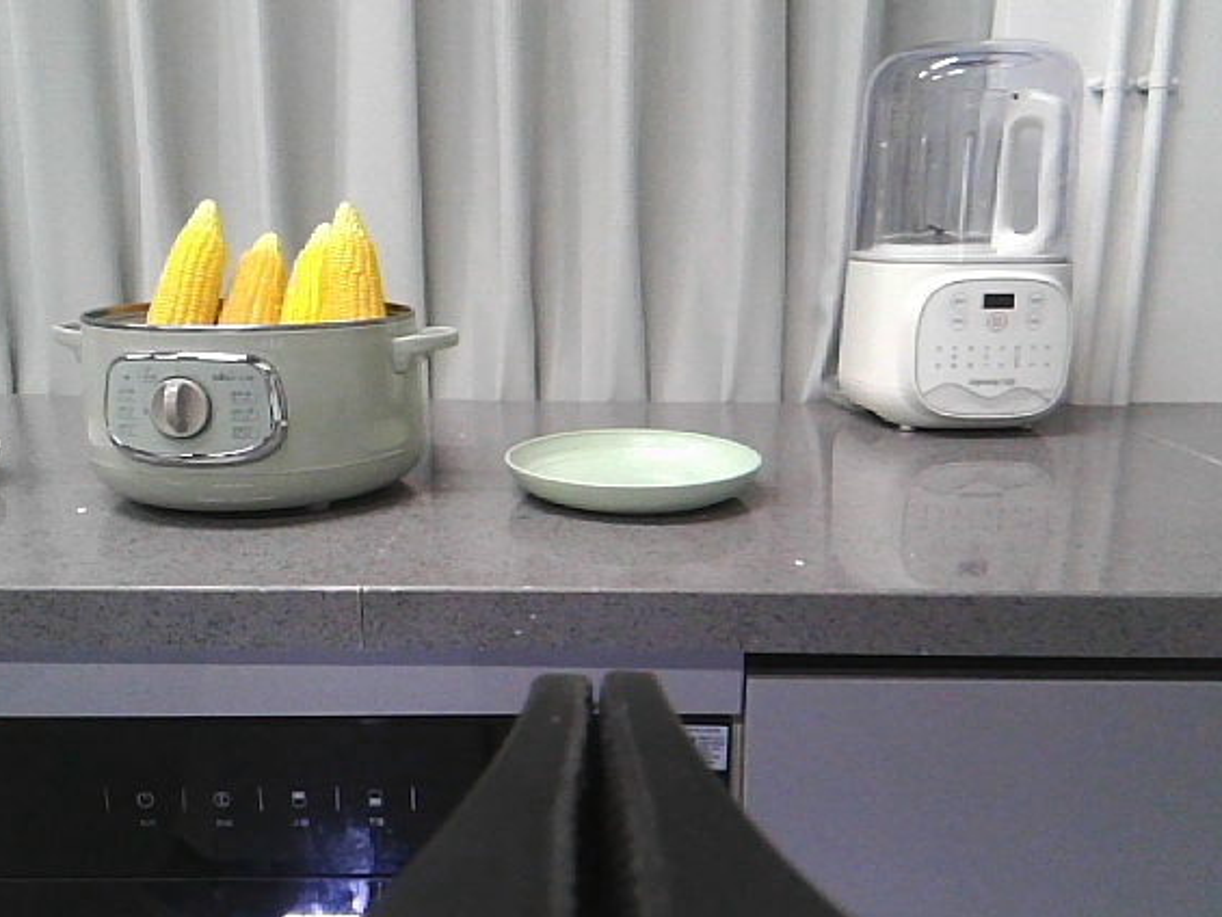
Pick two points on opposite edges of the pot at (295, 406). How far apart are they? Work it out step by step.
Real size: about 24.0 cm
Edges: (85, 406), (424, 406)
Apparent size = 424 - 85 = 339 px
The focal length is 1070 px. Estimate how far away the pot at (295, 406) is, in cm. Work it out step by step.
Depth = focal length * real size / apparent size = 1070 * 24.0 / 339 = 75.8 cm
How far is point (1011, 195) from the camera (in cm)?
107.1
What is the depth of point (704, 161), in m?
1.22
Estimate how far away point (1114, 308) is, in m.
1.19
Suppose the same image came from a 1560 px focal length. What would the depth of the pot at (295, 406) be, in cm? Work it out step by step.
Depth = focal length * real size / apparent size = 1560 * 24.0 / 339 = 110.4 cm
